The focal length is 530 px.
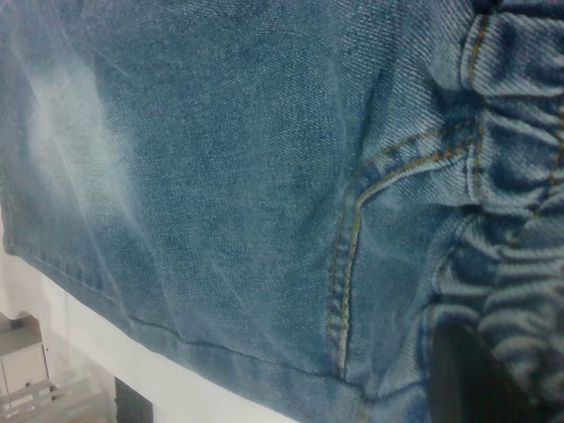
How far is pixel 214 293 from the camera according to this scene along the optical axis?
0.813 feet

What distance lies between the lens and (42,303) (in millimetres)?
487

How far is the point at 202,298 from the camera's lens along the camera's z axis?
0.256m
